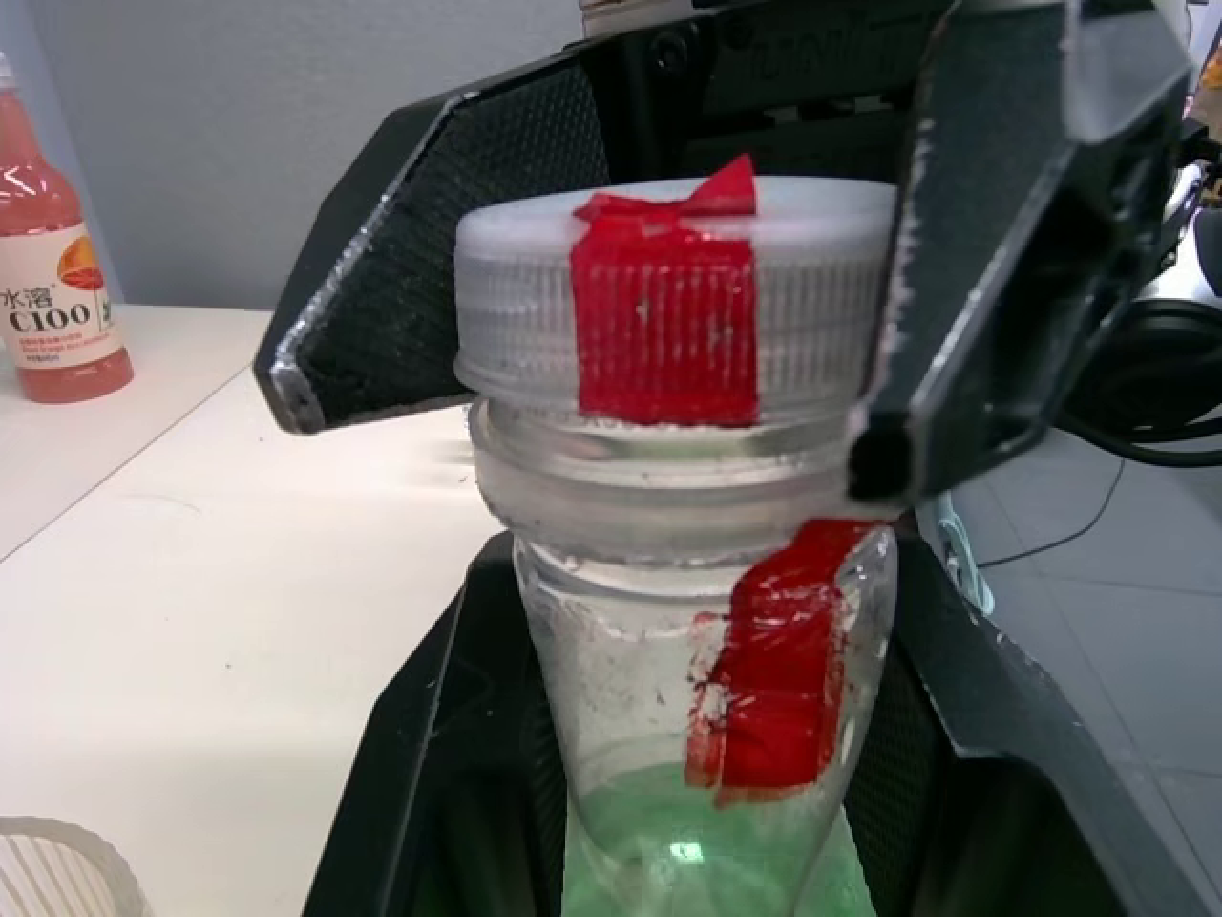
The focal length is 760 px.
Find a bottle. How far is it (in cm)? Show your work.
Position in the image: (680, 686)
Opposite edges: (516, 540), (892, 538)
Span in the image = √((892 − 516)² + (540 − 538)²) = 376 px
Physical span ≈ 3.0 cm
Depth = focal length × physical span / span in the image = 760 × 3.0 / 376 = 6.1 cm
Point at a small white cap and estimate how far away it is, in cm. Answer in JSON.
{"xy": [510, 363], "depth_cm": 5.7}
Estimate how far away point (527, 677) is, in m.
0.063
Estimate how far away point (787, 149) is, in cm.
9.1
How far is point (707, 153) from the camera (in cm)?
9.5
